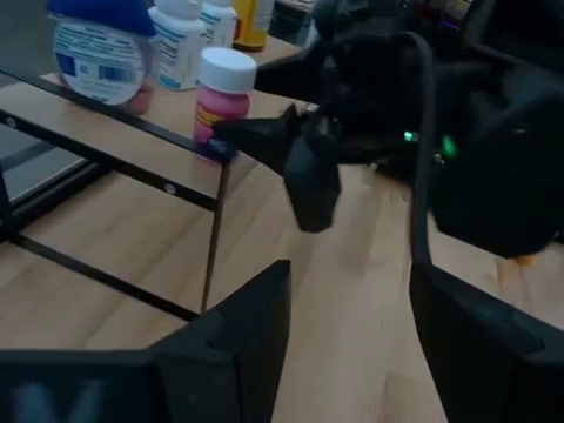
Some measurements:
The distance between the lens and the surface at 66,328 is 33.3 centimetres.
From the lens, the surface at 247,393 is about 6.3 centimetres away.
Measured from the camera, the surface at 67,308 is 34.7 centimetres away.
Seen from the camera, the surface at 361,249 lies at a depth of 49.0 centimetres.
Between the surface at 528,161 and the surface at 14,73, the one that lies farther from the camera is the surface at 14,73.
